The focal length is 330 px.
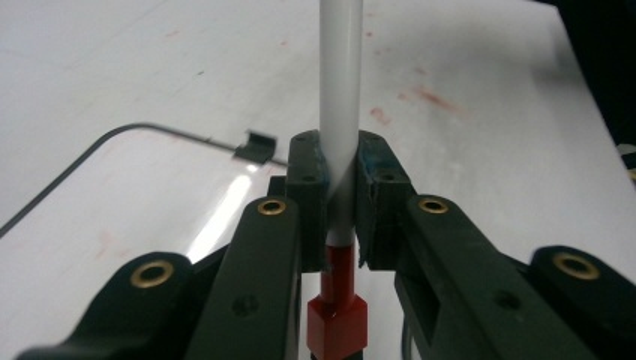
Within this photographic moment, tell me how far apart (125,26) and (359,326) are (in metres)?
0.27

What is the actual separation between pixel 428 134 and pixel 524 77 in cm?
12.1

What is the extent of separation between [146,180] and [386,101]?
0.15m

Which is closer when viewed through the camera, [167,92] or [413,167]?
[413,167]

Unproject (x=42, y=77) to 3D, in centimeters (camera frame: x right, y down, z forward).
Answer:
(-16.5, -6.2, 19.4)

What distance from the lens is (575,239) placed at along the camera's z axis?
156mm

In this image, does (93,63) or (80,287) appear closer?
(80,287)

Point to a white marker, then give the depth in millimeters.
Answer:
(339, 90), 74 millimeters

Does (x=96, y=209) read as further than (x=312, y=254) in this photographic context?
Yes

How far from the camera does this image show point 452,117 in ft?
0.68

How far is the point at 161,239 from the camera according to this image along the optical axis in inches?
5.21

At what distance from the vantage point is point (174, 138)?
16.9 cm

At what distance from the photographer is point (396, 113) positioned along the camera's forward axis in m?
0.20

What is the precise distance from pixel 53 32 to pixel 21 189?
0.14 meters

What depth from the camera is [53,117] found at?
0.568ft

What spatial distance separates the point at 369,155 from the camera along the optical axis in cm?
8.6

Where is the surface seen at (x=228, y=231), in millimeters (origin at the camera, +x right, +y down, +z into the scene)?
(-38, 22, 137)

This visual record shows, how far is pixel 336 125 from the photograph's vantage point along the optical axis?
0.248ft
